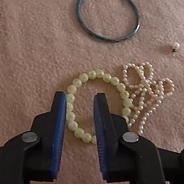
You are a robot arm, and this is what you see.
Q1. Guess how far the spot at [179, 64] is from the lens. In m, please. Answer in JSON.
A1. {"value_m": 0.204}

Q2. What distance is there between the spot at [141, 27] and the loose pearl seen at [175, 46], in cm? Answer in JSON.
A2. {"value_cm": 4.4}

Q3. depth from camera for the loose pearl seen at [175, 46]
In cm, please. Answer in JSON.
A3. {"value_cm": 20.6}

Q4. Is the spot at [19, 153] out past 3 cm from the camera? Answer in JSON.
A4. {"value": true}

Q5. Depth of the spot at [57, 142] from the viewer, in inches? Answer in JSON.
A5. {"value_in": 3.3}

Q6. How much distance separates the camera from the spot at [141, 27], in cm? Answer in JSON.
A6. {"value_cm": 20.6}

